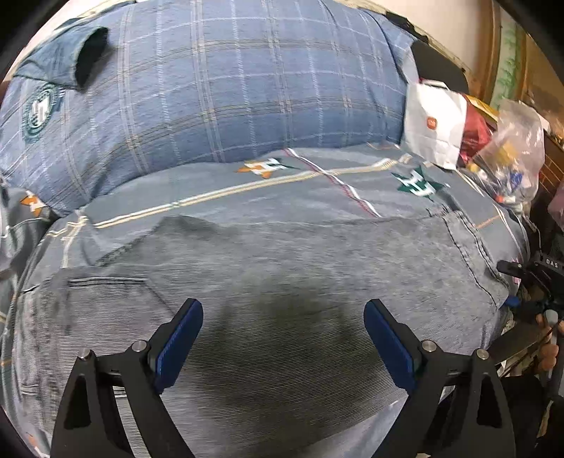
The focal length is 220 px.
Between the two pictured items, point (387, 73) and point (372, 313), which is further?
point (387, 73)

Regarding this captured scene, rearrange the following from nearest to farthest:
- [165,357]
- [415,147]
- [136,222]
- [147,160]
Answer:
[165,357] → [136,222] → [147,160] → [415,147]

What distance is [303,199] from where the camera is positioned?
11.37 inches

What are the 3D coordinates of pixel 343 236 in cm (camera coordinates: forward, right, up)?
(19.6, 5.9, 0.5)

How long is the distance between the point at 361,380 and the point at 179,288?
0.15m

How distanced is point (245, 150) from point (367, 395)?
444 mm

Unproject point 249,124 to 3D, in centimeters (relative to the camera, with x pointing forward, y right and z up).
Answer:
(38.4, -6.2, 23.3)

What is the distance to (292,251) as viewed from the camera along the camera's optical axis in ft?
0.58

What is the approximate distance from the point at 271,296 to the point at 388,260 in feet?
0.41

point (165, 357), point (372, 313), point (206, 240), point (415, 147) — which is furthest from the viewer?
point (415, 147)

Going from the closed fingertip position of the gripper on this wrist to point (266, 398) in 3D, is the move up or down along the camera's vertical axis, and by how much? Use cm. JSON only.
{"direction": "down", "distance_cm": 6.1}

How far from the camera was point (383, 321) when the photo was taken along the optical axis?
86 mm

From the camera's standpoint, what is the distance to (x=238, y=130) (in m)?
0.39

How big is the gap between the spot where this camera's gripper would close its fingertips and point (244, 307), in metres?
0.03

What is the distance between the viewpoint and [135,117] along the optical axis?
0.29 meters

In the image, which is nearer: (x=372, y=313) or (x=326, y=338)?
(x=372, y=313)

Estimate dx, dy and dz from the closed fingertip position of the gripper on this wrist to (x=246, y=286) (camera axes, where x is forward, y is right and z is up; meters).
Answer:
(0.028, -0.025, 0.001)

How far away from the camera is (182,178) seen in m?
0.35

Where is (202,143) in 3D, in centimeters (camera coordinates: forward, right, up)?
(37.4, -15.3, 19.1)

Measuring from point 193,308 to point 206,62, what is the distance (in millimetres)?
431

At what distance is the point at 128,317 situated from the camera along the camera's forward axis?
13.8 centimetres

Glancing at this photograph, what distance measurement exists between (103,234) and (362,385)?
35.6 centimetres

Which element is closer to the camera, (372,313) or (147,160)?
(372,313)

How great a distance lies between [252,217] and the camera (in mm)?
261

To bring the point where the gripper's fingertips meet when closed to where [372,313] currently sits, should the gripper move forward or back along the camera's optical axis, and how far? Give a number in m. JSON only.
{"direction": "back", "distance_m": 0.031}

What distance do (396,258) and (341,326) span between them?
0.396ft

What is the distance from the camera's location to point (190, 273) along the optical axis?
0.17 m
